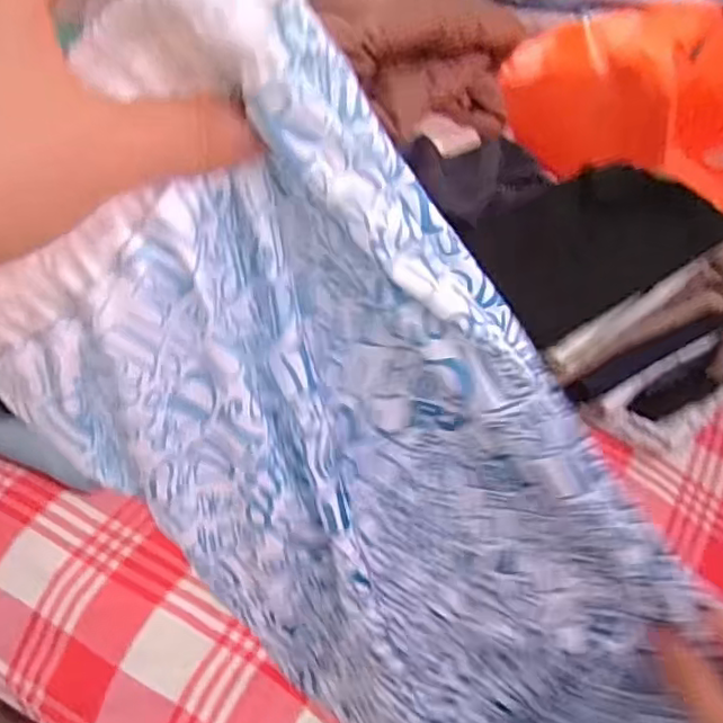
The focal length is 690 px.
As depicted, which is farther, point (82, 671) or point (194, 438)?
point (82, 671)

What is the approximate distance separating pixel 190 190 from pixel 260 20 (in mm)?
49

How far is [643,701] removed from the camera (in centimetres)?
36.5

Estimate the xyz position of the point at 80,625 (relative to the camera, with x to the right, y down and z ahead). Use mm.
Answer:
(-223, 209, 513)

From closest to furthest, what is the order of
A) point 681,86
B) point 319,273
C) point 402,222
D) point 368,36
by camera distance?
point 402,222 → point 319,273 → point 368,36 → point 681,86

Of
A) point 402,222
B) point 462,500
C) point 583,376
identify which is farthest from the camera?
point 583,376

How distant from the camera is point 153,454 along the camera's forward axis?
0.233 m

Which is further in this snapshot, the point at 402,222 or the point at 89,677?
the point at 89,677

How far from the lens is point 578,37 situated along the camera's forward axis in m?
1.147

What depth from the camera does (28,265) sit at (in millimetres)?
202

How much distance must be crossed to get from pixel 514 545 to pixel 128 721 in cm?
33.9

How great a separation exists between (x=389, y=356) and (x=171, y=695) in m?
0.348

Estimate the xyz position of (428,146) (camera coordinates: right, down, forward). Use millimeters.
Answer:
(76, -243, 867)

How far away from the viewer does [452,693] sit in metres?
0.381

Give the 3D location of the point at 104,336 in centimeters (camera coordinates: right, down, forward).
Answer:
(-7.7, -0.7, 20.8)

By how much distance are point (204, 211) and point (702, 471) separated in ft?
2.090

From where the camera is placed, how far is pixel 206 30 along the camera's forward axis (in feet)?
0.622

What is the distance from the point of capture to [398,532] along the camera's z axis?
319 millimetres

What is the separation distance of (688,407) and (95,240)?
660 millimetres

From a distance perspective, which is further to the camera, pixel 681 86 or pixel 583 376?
pixel 681 86

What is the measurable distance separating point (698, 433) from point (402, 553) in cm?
52.5

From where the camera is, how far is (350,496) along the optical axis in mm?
295

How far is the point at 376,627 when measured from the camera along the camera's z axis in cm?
31.0
